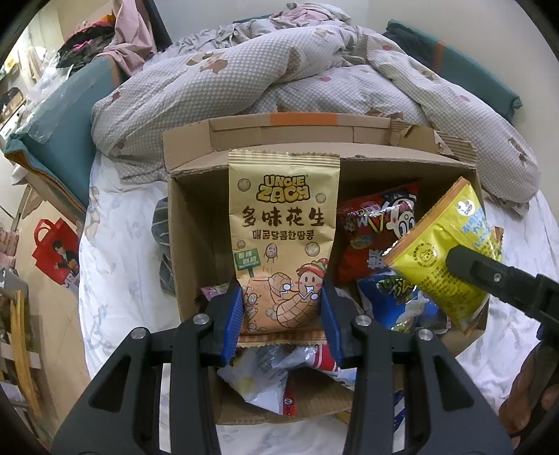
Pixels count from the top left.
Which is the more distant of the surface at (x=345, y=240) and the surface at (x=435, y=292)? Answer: surface at (x=345, y=240)
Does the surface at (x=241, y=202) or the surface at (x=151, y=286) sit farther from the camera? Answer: surface at (x=151, y=286)
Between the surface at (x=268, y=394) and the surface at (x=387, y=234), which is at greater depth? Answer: surface at (x=387, y=234)
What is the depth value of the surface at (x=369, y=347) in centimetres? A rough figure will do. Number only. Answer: 6
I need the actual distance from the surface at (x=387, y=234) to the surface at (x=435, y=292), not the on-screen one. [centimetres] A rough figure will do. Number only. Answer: 7
